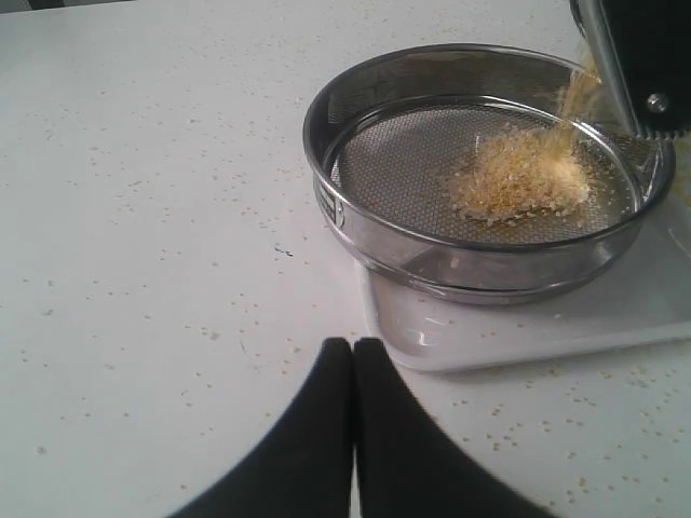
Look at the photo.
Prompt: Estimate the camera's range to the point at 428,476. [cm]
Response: 6.7

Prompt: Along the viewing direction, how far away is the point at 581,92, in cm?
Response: 35.4

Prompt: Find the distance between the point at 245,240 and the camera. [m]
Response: 0.335

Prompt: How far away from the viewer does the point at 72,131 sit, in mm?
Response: 443

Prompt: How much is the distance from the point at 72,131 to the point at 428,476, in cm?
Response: 45.8

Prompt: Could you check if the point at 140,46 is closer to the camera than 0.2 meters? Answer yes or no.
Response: no

